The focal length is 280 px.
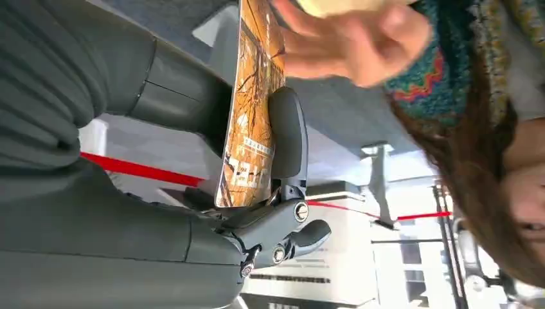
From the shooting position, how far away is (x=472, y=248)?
1.51 meters

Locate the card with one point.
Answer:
[252, 109]
